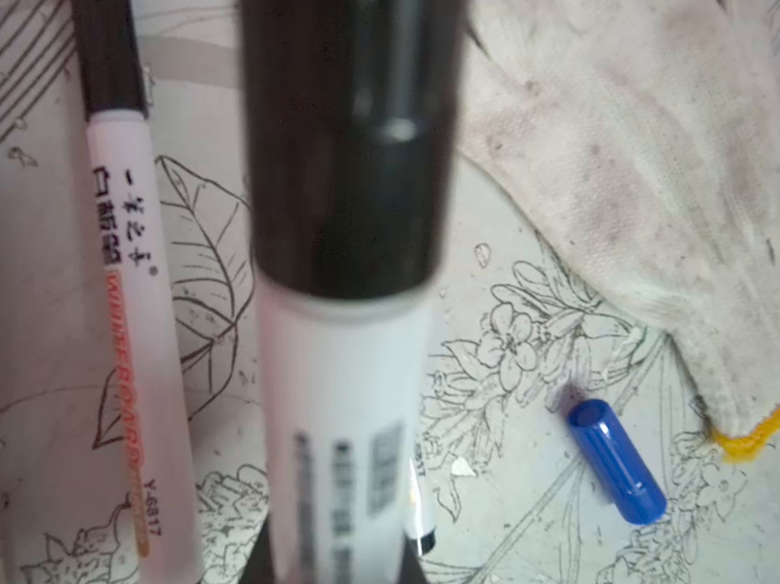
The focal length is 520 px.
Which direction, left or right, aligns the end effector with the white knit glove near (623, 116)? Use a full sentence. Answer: Relative to my fingers, the white knit glove near (623, 116) is on my right.
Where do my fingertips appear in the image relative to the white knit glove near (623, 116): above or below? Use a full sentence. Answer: The fingertips appear below the white knit glove near (623, 116) in the image.
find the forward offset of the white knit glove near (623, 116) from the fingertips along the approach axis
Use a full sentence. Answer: The remaining forward travel before the fingers are even with the white knit glove near (623, 116) is 4.0 inches.
